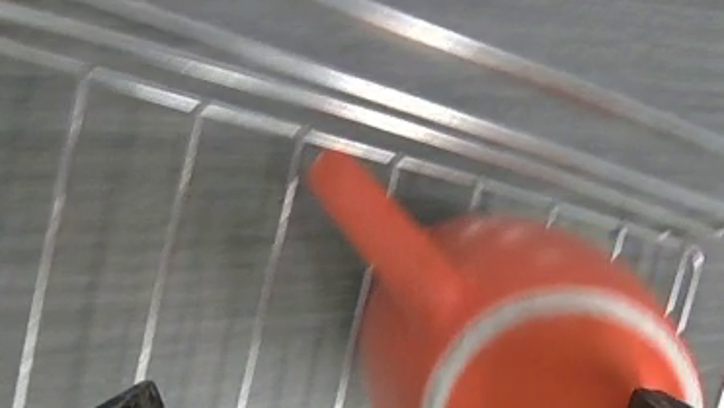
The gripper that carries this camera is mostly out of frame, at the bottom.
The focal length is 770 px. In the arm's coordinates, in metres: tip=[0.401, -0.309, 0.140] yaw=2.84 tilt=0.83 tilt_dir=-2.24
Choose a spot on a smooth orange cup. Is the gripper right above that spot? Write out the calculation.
Smooth orange cup: at (510, 344)
Going straight down, the gripper lands at: (402, 404)
Error right in the picture ≈ 0.017 m
Error up in the picture ≈ 0.013 m
Picture right, in the arm's axes = (cos(yaw), sin(yaw)) = (cos(2.84), sin(2.84)) = (-0.955, 0.297)
Picture up, in the arm's axes = (-sin(yaw), cos(yaw)) = (-0.297, -0.955)
Move = error right × picture right + error up × picture up = 0.017 × (-0.955, 0.297) + 0.013 × (-0.297, -0.955) = (-0.020, -0.007) m
Goal = tip + move = (0.401, -0.309) + (-0.020, -0.007) = (0.381, -0.316) m
Distance to move = √((-0.020)² + (-0.007)²) = 0.021 m
Lined up (within 0.02 m)? 0.021 ≥ 0.02, so no
